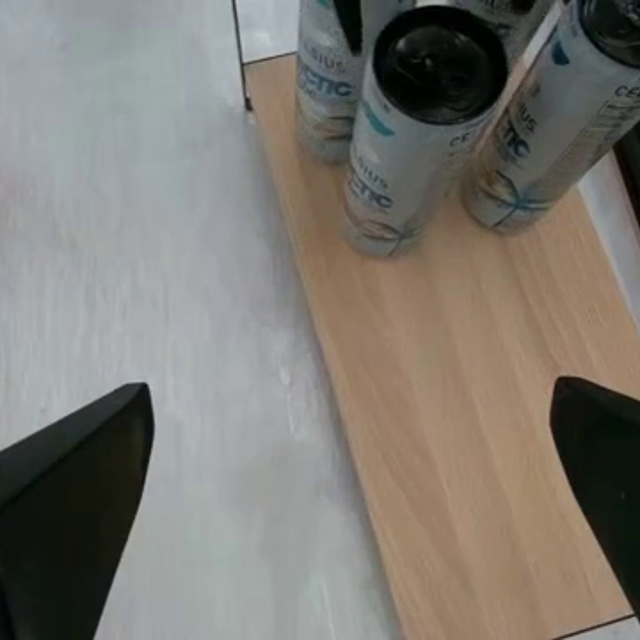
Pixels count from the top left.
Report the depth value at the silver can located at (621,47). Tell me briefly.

232 millimetres, roughly.

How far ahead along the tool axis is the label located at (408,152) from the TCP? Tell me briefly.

Around 161 millimetres to go.

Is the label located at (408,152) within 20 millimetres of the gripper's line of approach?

Nope.

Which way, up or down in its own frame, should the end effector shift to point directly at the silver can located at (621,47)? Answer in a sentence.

It's up.

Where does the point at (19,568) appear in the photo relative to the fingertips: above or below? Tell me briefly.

In the photo, the point at (19,568) is below the fingertips.

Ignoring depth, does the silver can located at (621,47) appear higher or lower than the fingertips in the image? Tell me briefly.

The silver can located at (621,47) is higher in the image.

